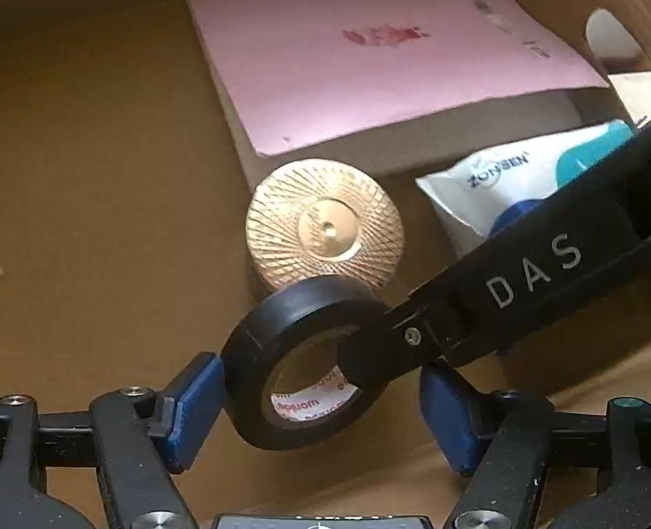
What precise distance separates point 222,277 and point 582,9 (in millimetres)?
235

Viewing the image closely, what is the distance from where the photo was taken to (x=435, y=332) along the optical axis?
116 millimetres

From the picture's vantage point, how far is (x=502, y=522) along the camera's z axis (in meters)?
0.064

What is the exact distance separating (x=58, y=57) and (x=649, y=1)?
29.3 cm

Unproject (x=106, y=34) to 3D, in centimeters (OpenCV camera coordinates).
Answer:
(-11.2, -11.6, 24.7)

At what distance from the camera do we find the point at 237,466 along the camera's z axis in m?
0.202

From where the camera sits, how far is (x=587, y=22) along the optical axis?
0.259 m

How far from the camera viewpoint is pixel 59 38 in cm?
24.1

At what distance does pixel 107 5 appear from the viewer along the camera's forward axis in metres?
0.247

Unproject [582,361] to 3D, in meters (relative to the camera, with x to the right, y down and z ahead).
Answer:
(0.125, 0.048, 0.245)

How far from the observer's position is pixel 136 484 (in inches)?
2.92

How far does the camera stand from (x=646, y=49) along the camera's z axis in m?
0.224

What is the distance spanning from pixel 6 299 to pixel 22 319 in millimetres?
11

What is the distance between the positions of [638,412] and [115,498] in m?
0.090

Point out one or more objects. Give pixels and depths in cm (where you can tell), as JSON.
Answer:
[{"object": "black tape roll", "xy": [263, 343], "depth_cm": 14.4}, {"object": "round gold tin", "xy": [325, 230]}, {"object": "pink booklet", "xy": [379, 52]}]
